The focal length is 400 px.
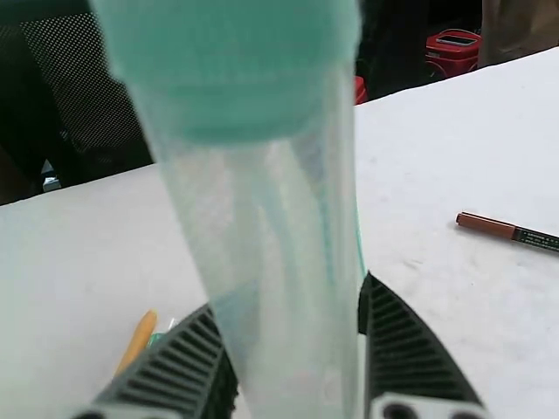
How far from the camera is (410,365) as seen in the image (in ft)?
0.320

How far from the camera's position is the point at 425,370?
3.76 inches

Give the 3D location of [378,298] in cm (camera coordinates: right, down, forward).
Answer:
(3.4, 3.0, 12.6)

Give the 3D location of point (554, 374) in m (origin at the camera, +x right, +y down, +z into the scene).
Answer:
(0.145, 0.087, 0.202)

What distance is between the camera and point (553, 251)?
0.263m

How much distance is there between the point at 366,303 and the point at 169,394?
0.211 ft

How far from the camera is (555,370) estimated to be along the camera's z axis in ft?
0.667

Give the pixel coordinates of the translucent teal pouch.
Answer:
(254, 219)

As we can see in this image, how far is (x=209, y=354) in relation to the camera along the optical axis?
0.109 m

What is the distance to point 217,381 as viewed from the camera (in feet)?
0.342

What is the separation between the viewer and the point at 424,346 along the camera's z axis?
0.338 ft

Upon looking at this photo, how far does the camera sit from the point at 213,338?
4.57 inches
